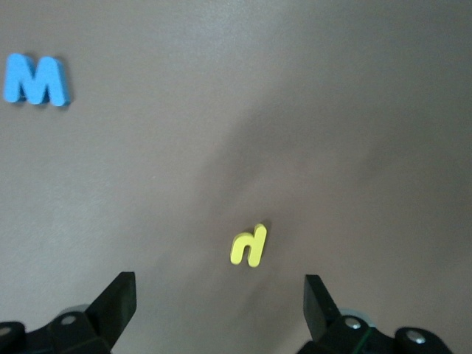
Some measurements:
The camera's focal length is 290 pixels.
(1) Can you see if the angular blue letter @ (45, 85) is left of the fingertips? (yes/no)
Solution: Yes
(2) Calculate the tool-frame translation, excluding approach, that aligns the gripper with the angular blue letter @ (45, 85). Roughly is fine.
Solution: Left 0.12 m and up 0.12 m
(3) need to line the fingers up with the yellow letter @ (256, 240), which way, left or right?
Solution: Right
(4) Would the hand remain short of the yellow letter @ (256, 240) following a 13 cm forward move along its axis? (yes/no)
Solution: No
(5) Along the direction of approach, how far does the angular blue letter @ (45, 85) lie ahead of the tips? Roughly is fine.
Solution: About 0.03 m
